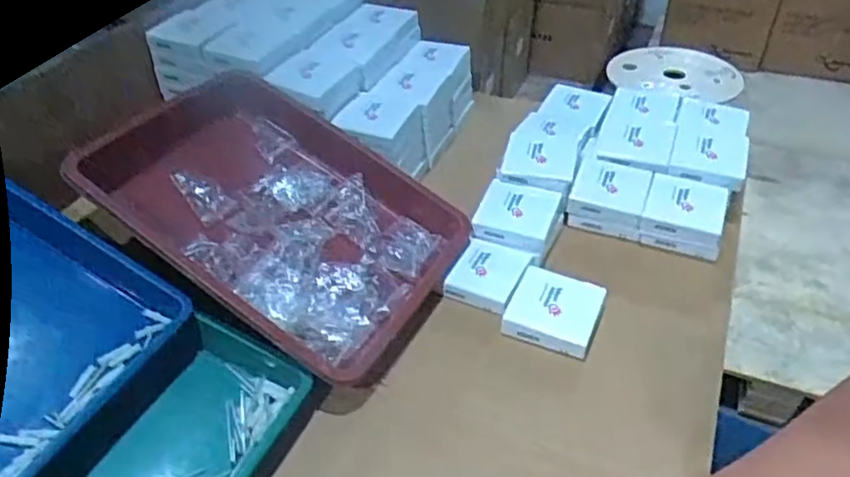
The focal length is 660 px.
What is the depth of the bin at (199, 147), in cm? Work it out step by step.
Endpoints: (68, 154), (382, 375)
Physical size ≈ 39.9 cm
Apparent size = √((382 - 68)² + (375 - 154)²) = 384 px
Distance = focal length · physical size / apparent size = 660 · 39.9 / 384 = 68.6 cm
